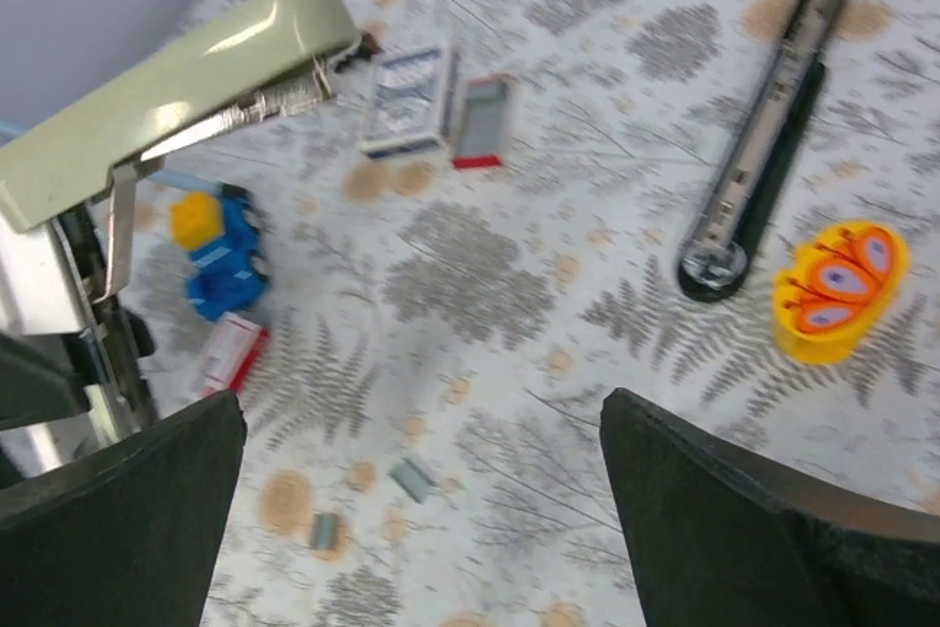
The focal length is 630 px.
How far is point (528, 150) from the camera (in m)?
0.420
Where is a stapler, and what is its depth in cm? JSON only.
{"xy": [240, 73], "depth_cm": 13.6}
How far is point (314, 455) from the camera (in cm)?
39.8
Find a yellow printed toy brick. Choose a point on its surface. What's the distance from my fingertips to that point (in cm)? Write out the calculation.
Where the fingertips would meet: at (420, 403), depth ≈ 14.9 cm
Yellow printed toy brick: at (198, 225), depth ≈ 45.3 cm
Ahead = object depth - fingertip depth = 45.3 - 14.9 = 30.4 cm
Right of the fingertips ≈ -16.3 cm
Down from the fingertips ≈ -9.1 cm
Total distance = sqrt(ahead^2 + right^2 + down^2) = sqrt(30.4^2 + (-16.3)^2 + (-9.1)^2) = 35.7 cm
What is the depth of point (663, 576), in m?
0.111
